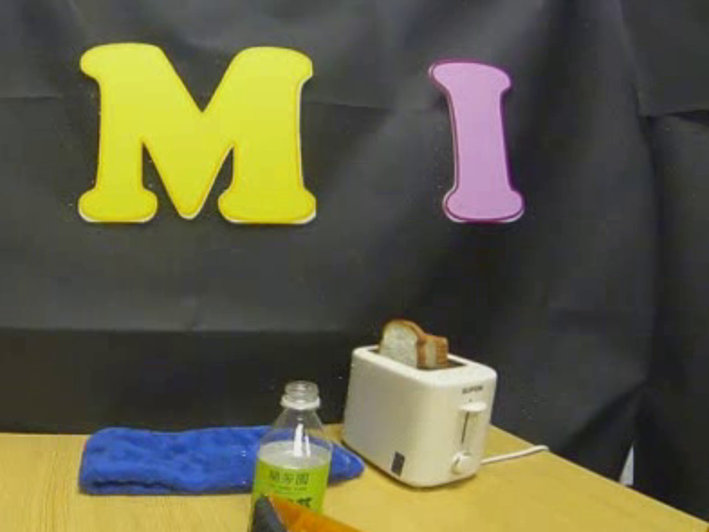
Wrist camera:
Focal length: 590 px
What distance separates pixel (56,446) from the camera? Answer in a sentence.
Answer: The distance from the camera to pixel (56,446) is 66.3 cm.
What distance separates pixel (6,491) from the camera? Answer in a sentence.
Answer: The distance from the camera to pixel (6,491) is 50.7 cm.
What distance separates pixel (55,401) from the camera? Answer in a sentence.
Answer: The distance from the camera to pixel (55,401) is 68.9 cm.
What distance separates pixel (497,13) from the camera? Answer in a sentence.
Answer: The distance from the camera to pixel (497,13) is 94.5 cm.
What distance separates pixel (166,157) from the camera? Answer in a sentence.
Answer: The distance from the camera to pixel (166,157) is 76.3 cm.
